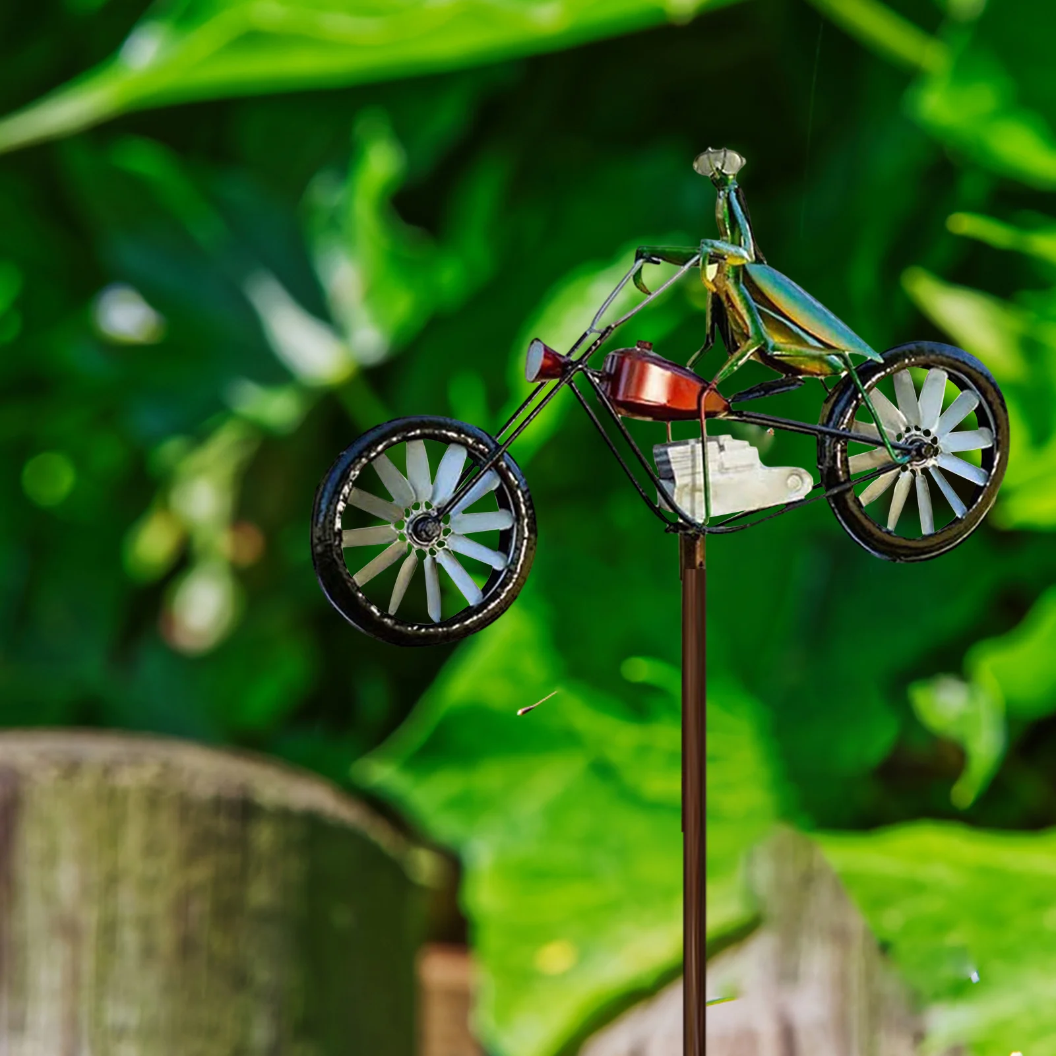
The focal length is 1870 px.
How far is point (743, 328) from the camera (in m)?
0.918
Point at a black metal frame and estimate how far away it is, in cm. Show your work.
Position in the image: (630, 440)
Edge pixels: (525, 398), (884, 470)
Size in pixels = √((884 − 525)² + (470 − 398)²) = 366 px
Actual size ≈ 18.1 cm
Depth = focal length × actual size ÷ size in pixels = 1870 × 18.1 ÷ 366 = 92.5 cm
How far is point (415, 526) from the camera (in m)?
0.877
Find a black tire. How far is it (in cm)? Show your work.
Position in the image: (335, 547)
Edge pixels: (312, 518), (533, 551)
Size in pixels = √((533 − 312)² + (551 − 518)²) = 223 px
Actual size ≈ 10.6 cm
Depth = focal length × actual size ÷ size in pixels = 1870 × 10.6 ÷ 223 = 88.9 cm
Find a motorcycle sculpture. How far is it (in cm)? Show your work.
Position in the image: (692, 476)
Edge pixels: (312, 534), (987, 371)
Size in pixels = √((987 − 312)² + (534 − 371)²) = 694 px
Actual size ≈ 34.3 cm
Depth = focal length × actual size ÷ size in pixels = 1870 × 34.3 ÷ 694 = 92.4 cm
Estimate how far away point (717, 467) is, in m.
0.927
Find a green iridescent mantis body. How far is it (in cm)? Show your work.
Position in the image: (757, 293)
Edge pixels: (694, 163), (818, 375)
Size in pixels = √((818 − 694)² + (375 − 163)²) = 246 px
Actual size ≈ 12.0 cm
Depth = focal length × actual size ÷ size in pixels = 1870 × 12.0 ÷ 246 = 91.2 cm
